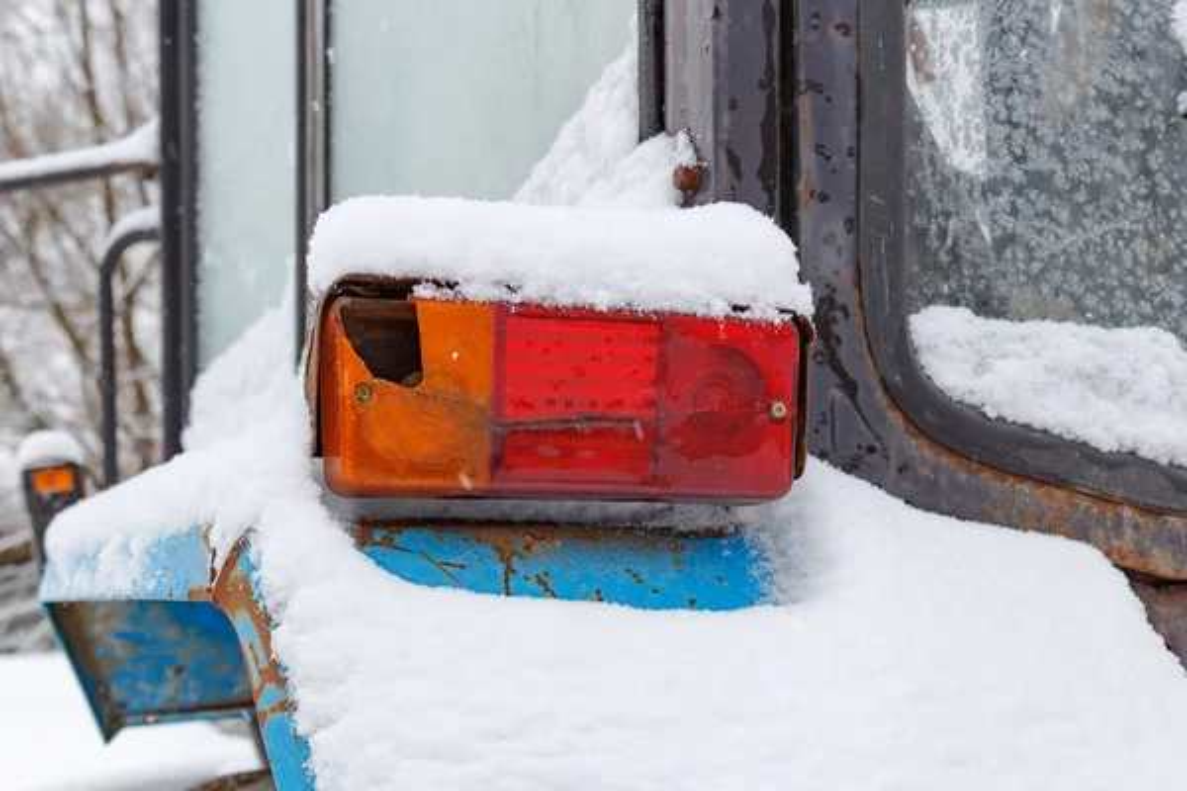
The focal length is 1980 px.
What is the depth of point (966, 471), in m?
1.042
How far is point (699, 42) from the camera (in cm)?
101.9
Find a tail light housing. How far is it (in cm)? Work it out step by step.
Location: (556, 402)
Edge pixels: (315, 390), (802, 414)
Size in the image = √((802 − 315)² + (414 − 390)²) = 488 px
Physical size ≈ 22.5 cm
Distance = focal length × physical size / size in the image = 1980 × 22.5 / 488 = 91.3 cm
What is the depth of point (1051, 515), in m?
1.051
